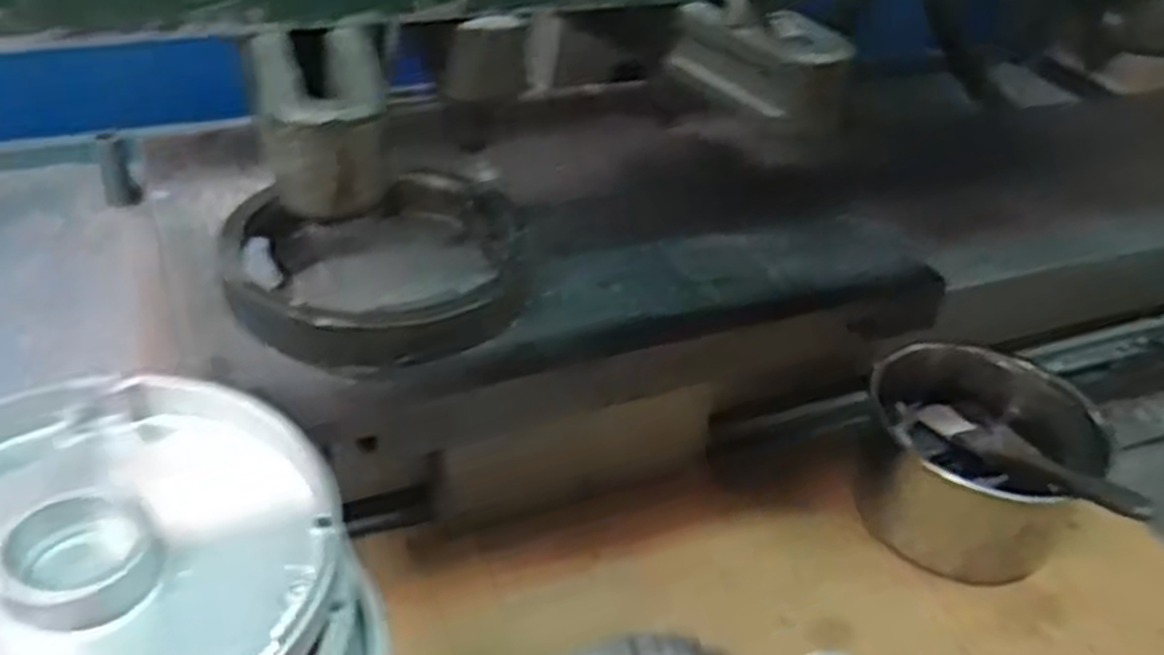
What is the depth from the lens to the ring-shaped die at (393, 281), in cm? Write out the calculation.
Opposite edges: (223, 289), (527, 254)
Actual size parallel to the image plane ≈ 16.6 cm
Size in the image = √((527 − 223)² + (289 − 254)²) = 306 px
Focal length ≈ 1010 px
Distance = focal length × actual size ÷ size in the image = 1010 × 16.6 ÷ 306 = 54.8 cm
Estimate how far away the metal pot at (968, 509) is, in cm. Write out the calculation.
Opposite edges: (857, 463), (1110, 463)
Actual size parallel to the image plane ≈ 16.9 cm
Size in the image = 1110 − 857 = 253 px
Distance = focal length × actual size ÷ size in the image = 1010 × 16.9 ÷ 253 = 67.5 cm
